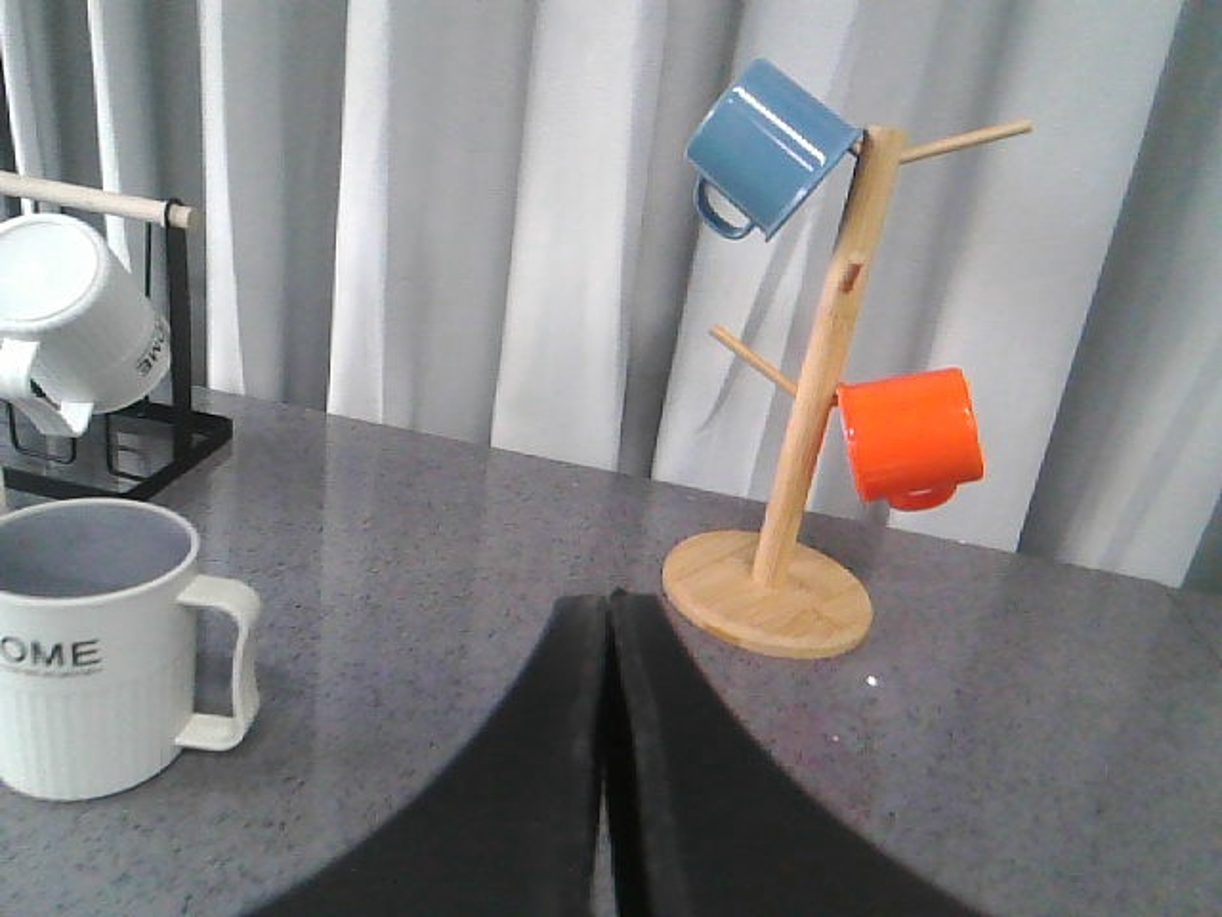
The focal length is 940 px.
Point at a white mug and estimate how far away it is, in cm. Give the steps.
Location: (83, 335)
Opposite edges: (84, 224), (84, 428)
Span in pixels = 428 − 224 = 204 px
True span ≈ 11.9 cm
Distance = focal length × true span / span in pixels = 940 × 11.9 / 204 = 54.8 cm
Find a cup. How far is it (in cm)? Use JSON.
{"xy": [121, 619], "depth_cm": 34.7}
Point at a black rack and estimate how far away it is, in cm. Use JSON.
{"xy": [146, 444], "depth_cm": 64.9}
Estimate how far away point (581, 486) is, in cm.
71.0
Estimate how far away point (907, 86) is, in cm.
61.9
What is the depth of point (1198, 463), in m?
0.666
